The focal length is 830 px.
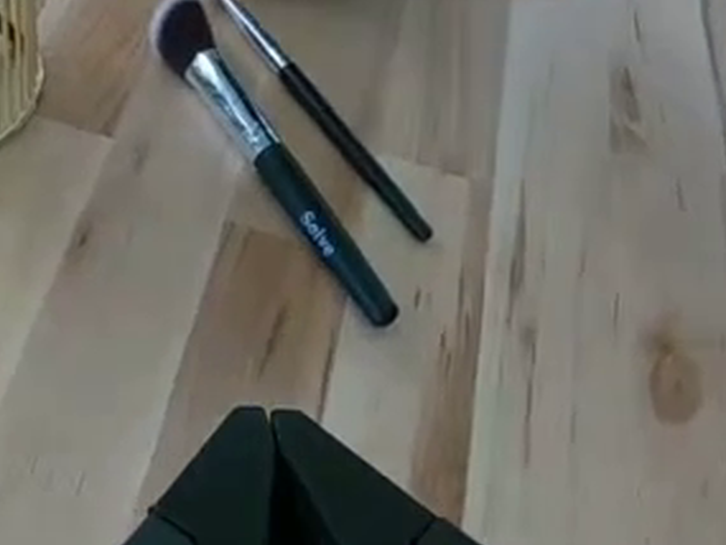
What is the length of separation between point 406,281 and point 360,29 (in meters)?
0.117

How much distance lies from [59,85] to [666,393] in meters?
0.224

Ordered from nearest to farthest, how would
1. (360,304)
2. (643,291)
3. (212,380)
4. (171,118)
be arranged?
(212,380), (360,304), (171,118), (643,291)

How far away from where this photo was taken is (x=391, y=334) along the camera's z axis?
0.855 feet

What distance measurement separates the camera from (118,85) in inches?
11.14

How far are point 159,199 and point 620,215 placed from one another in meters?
0.166

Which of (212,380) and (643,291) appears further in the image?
(643,291)

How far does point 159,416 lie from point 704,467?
16.6 cm

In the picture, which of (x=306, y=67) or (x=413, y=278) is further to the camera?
(x=306, y=67)

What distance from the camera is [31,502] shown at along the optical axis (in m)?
0.198

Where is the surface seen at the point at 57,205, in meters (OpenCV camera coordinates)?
(-0.096, -0.022, 0.248)

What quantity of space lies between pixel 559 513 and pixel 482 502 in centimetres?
2.3

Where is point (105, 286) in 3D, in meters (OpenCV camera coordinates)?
(-0.077, 0.004, 0.238)

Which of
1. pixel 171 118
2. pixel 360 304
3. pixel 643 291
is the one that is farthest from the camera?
pixel 643 291

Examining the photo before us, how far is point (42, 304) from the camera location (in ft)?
0.750

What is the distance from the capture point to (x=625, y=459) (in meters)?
0.263

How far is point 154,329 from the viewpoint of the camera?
236 millimetres

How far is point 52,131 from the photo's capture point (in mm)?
263

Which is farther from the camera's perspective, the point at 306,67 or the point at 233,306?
the point at 306,67

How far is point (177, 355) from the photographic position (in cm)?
23.4

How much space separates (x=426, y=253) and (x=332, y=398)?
0.217 feet

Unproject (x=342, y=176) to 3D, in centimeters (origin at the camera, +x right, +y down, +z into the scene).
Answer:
(-0.8, -3.3, 29.1)

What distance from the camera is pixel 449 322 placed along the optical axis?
27.1cm
